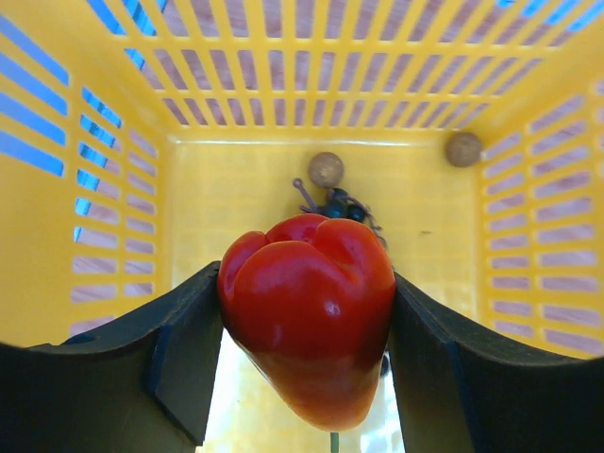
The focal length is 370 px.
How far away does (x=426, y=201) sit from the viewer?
0.299 m

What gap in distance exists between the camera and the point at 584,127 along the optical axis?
0.667 ft

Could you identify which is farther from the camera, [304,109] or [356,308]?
[304,109]

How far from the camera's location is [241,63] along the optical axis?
205 mm

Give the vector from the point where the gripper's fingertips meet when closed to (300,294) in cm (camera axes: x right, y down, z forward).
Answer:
(-0.1, 0.0, -4.5)

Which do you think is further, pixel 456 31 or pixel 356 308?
pixel 456 31

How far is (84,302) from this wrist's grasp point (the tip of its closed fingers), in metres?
0.124

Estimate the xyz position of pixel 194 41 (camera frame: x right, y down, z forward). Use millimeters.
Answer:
(-57, -95, 186)

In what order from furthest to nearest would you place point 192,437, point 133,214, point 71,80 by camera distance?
point 133,214, point 71,80, point 192,437

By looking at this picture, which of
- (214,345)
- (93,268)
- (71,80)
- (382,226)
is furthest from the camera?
(382,226)

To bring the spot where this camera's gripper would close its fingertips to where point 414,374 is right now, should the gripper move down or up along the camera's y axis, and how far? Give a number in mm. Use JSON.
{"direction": "down", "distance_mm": 22}

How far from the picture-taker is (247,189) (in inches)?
11.41

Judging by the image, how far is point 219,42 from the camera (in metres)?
0.187

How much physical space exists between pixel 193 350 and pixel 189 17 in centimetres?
15.1

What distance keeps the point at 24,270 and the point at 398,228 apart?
0.239 metres

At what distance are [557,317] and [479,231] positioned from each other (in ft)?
0.297

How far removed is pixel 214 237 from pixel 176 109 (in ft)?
0.348

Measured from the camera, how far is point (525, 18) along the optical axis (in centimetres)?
17.5

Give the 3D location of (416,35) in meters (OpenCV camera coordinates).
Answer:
(0.055, -0.098, 0.184)

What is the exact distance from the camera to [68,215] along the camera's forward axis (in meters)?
0.178

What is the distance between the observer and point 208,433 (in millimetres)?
273

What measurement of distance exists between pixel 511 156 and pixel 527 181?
0.081ft

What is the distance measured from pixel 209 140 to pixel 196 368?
8.69 inches

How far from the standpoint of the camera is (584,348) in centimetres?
20.5

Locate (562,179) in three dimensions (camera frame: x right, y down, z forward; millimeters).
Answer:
(153, -30, 219)

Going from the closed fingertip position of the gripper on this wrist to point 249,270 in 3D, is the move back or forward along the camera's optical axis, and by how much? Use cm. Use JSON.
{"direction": "back", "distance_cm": 3.9}

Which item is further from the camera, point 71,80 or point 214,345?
point 71,80
